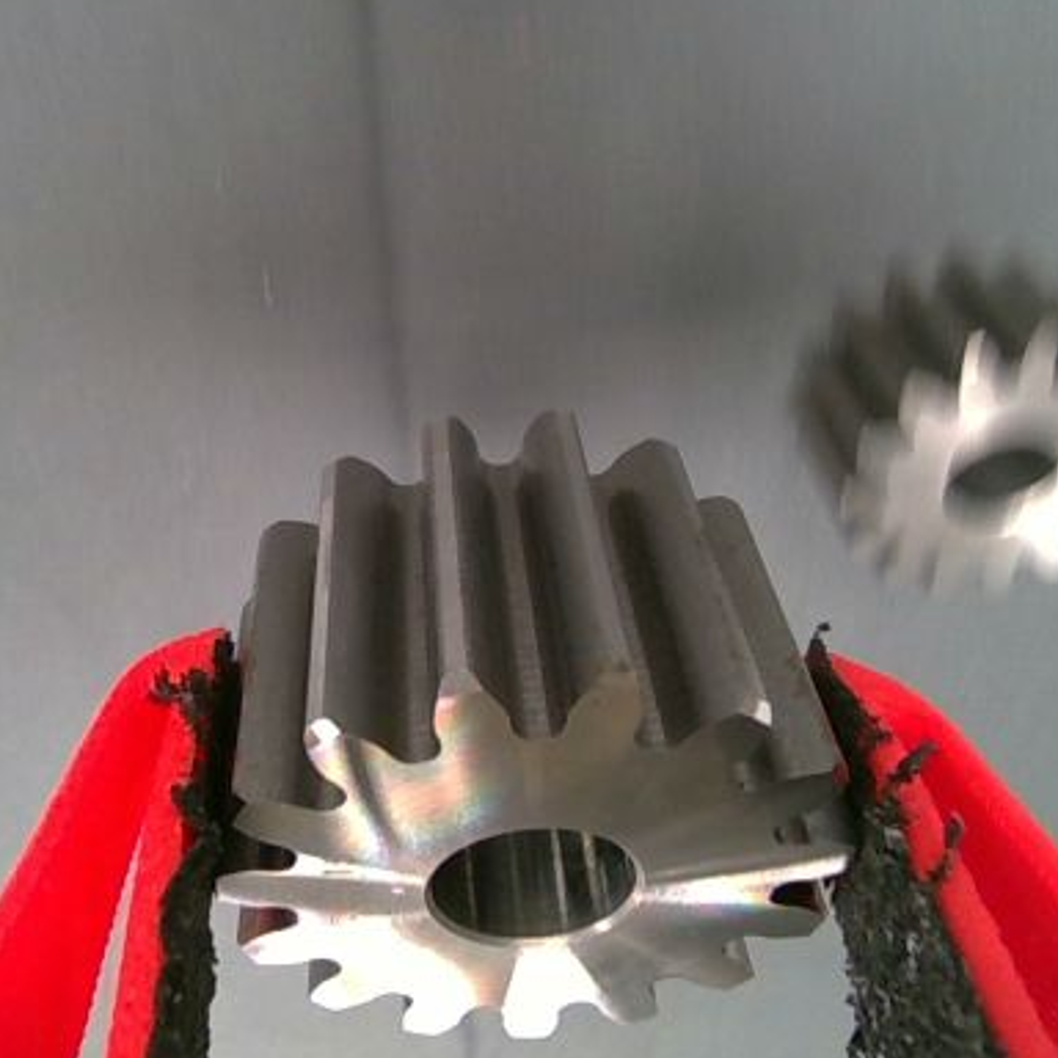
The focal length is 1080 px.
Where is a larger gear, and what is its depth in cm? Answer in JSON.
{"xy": [535, 778], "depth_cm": 7.6}
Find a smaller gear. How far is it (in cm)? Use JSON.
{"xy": [987, 433], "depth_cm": 14.5}
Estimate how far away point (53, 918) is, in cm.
6.4
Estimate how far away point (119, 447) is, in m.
0.170
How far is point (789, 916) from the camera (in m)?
0.083
